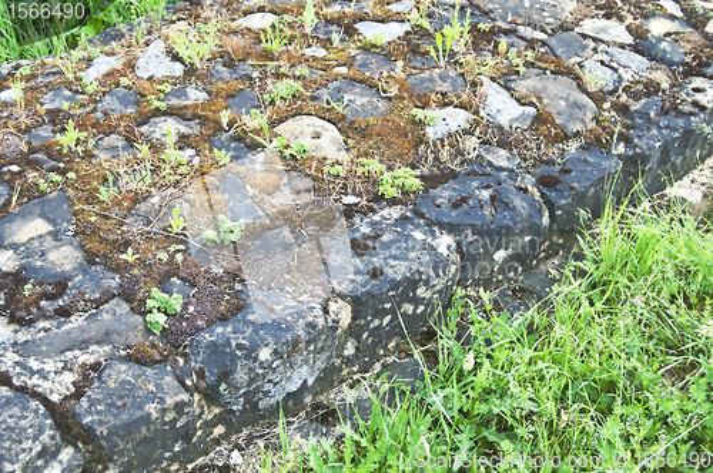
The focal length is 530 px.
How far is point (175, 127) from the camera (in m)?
2.934
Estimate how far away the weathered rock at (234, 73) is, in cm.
338.9
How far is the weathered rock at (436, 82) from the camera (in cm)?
336.7
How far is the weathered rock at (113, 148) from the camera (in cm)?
280.7
